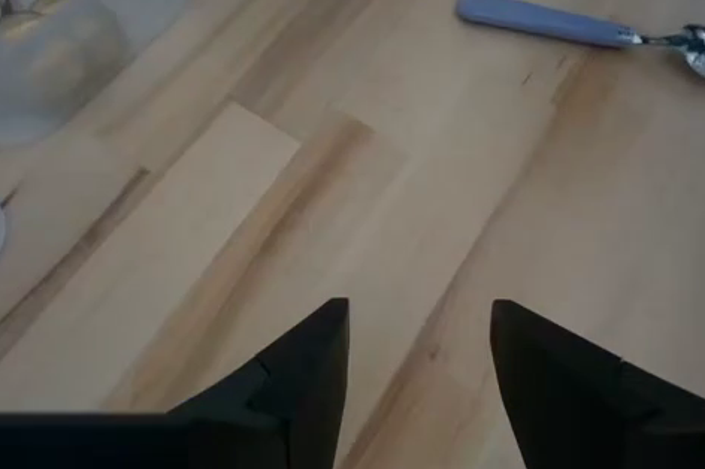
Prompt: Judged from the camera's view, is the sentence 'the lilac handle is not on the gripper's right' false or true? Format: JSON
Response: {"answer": "false"}

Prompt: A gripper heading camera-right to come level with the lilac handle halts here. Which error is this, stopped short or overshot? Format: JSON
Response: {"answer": "stopped short"}

